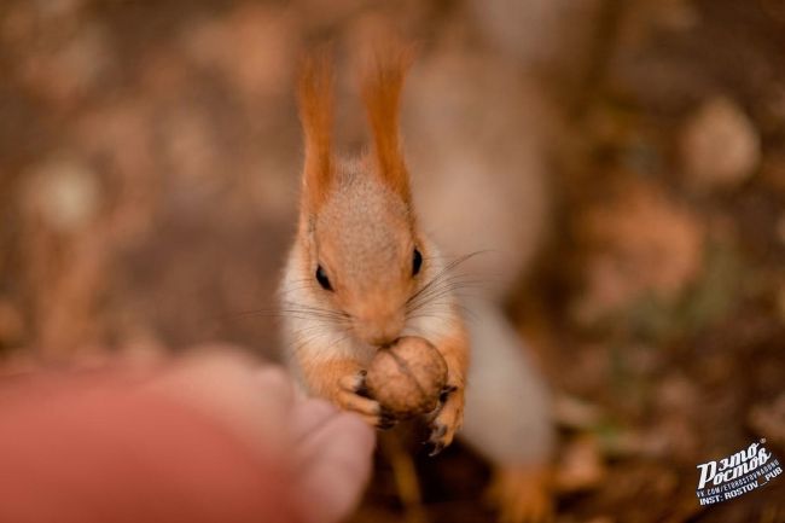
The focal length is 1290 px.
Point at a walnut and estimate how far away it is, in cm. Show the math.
Pixel: (407, 377)
Opposite edges: (384, 407), (431, 344)
Apparent size = sqrt((431 - 384)^2 + (407 - 344)^2) = 79 px
Real size ≈ 3.2 cm
Depth = focal length * real size / apparent size = 1290 * 3.2 / 79 = 52.3 cm
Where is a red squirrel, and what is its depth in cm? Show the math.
Pixel: (407, 284)
Opposite edges: (309, 63), (516, 519)
Apparent size = sqrt((516 - 309)^2 + (519 - 63)^2) = 501 px
Real size ≈ 22.2 cm
Depth = focal length * real size / apparent size = 1290 * 22.2 / 501 = 57.2 cm
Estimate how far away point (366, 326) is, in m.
0.53
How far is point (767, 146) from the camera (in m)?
0.72
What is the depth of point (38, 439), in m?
0.44
